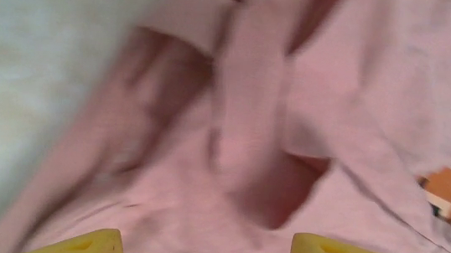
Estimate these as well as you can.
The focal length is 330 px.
**Question:** Along the tool's pointing axis, how far past the tip is the pink cloth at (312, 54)? Answer in cm. Leave out the unit.
**Answer:** 13.5

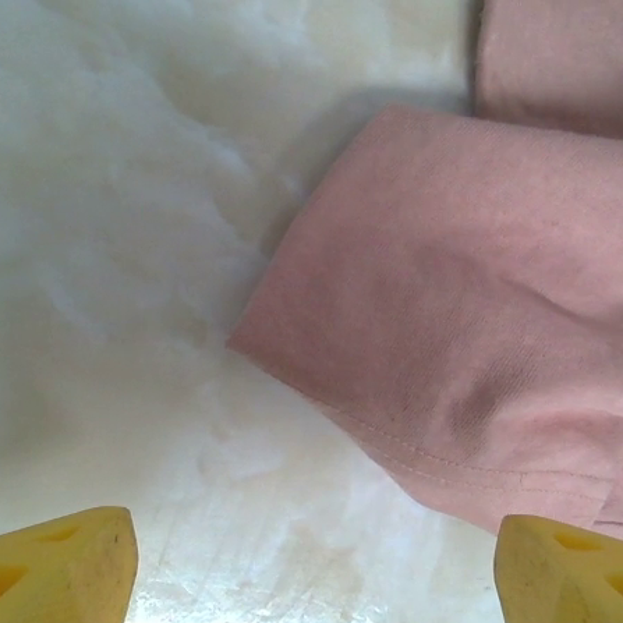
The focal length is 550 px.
**Question:** Along the tool's pointing axis, how far past the tip is the pink cloth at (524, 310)? Answer in cm. Leave out the unit.
**Answer:** 5.3

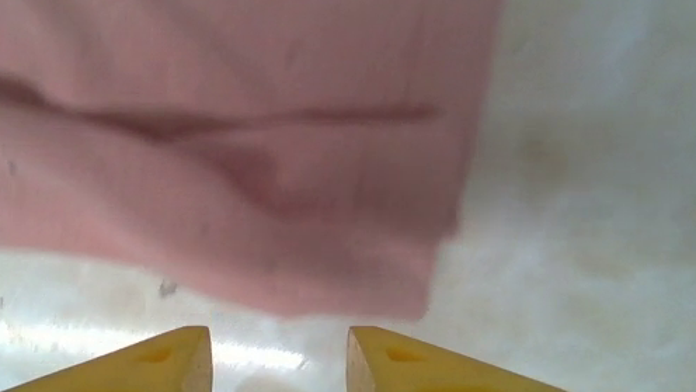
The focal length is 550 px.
**Question:** Along the tool's pointing axis, how far past the tip is the pink fabric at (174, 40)? Answer in cm. Leave out the unit.
**Answer:** 10.4

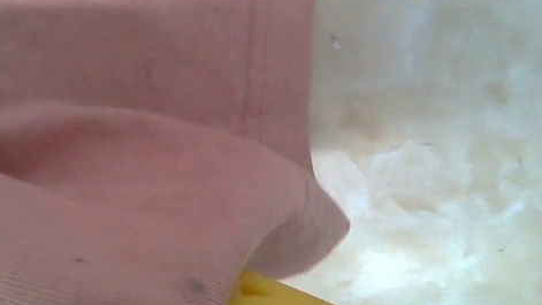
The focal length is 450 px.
**Question:** Along the tool's pointing axis, how far past the tip is the pink fabric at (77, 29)? Answer in cm. Leave out the unit.
**Answer:** 10.2

